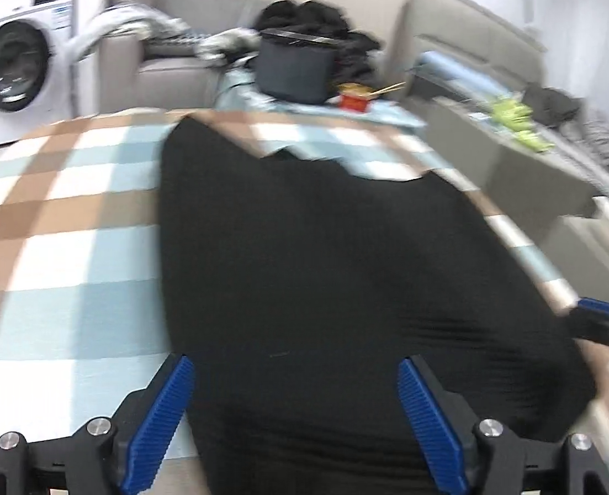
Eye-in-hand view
Roughly how far is the point at (x=187, y=336) from the checked table @ (x=28, y=264) in the actual scene? In cm, please.
Answer:
Approximately 16.0 cm
Does the camera see the checked table @ (x=28, y=264) at a greater distance than the point at (x=435, y=255)? Reply YES or NO.
Answer:
NO
Based on this photo, what's the distance between the point at (x=371, y=222) and the point at (x=435, y=255)? In cm, please.
Answer:
Approximately 6.6 cm
What's the distance to the point at (x=371, y=222) from the camera position? In cm, please.
Answer:
Approximately 31.1 cm
Between the point at (x=165, y=84) and the point at (x=157, y=326), what's the distance? In cm, please.
Answer:
Approximately 137.4 cm
